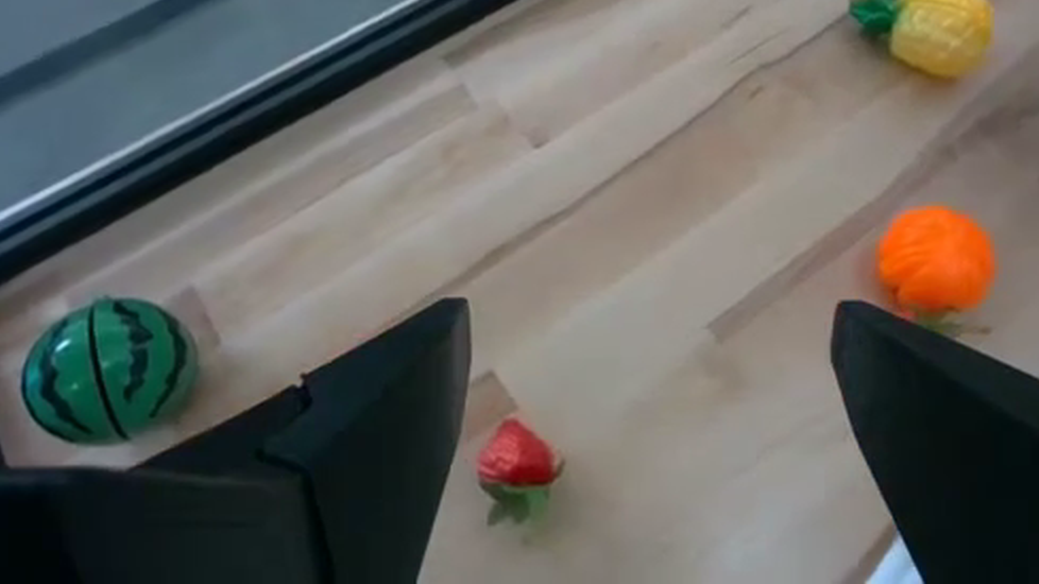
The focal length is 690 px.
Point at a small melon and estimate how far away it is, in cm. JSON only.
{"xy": [109, 366], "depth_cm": 27.7}
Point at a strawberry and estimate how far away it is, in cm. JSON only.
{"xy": [517, 455], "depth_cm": 28.9}
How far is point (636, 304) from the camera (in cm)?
34.5
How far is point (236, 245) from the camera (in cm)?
36.0
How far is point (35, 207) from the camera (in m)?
0.35
